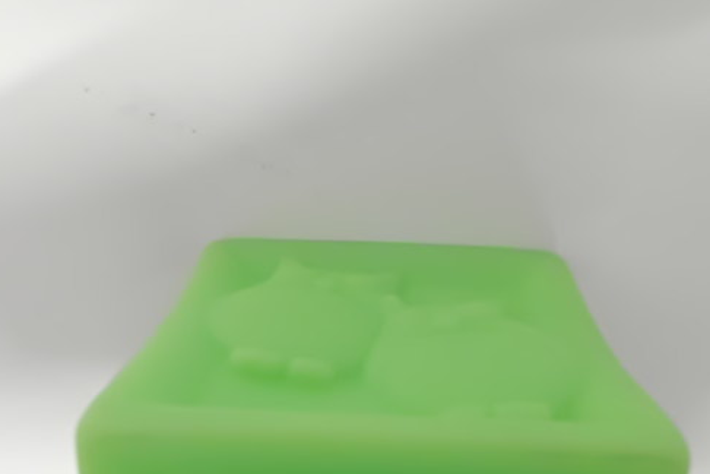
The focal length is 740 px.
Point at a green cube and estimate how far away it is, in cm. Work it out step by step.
Location: (348, 417)
Edge pixels: (85, 416), (665, 416)
Size in pixels = 665 − 85 = 580 px
Physical size ≈ 5.5 cm
Depth = focal length × physical size ÷ size in pixels = 740 × 5.5 ÷ 580 = 7.0 cm
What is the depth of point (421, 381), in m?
0.077
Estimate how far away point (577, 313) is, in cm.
9.3
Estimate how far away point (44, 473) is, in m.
0.124
